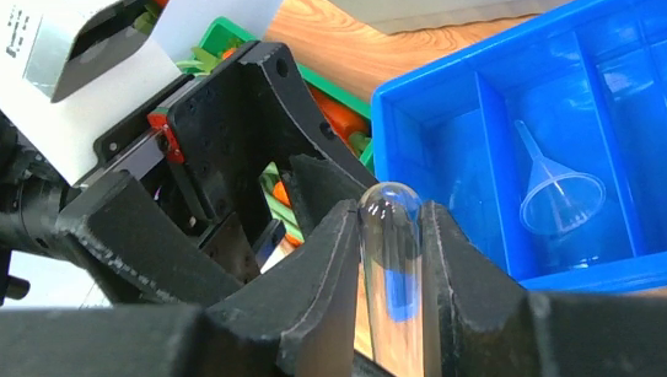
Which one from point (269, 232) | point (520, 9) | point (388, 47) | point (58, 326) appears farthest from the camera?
point (388, 47)

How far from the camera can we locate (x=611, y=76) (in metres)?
0.400

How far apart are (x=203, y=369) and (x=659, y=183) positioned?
1.332ft

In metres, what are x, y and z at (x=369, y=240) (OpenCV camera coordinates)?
(0.010, 0.014, 0.145)

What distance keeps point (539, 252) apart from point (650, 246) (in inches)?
3.08

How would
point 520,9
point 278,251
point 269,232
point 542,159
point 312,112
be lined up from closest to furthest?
point 312,112 → point 269,232 → point 542,159 → point 520,9 → point 278,251

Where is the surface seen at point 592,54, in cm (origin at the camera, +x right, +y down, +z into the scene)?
(20.7, -10.6, 39.5)

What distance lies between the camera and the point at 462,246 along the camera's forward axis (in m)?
0.105

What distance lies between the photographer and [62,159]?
0.174 meters

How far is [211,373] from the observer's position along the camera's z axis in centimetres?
3.7

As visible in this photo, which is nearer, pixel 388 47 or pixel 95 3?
pixel 95 3

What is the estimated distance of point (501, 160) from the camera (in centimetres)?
40.3

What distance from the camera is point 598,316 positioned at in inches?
1.30

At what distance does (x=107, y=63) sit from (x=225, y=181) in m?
0.058

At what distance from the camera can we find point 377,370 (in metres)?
0.174

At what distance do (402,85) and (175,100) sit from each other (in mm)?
283

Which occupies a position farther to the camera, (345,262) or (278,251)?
(278,251)

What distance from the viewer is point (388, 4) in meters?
0.492

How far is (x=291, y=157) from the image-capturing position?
0.222m

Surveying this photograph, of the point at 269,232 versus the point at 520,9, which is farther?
the point at 520,9

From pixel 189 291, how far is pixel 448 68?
313mm

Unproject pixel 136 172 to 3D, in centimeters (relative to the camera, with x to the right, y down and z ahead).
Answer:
(-6.2, -0.5, 17.6)

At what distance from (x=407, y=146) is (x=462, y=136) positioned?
0.187 ft
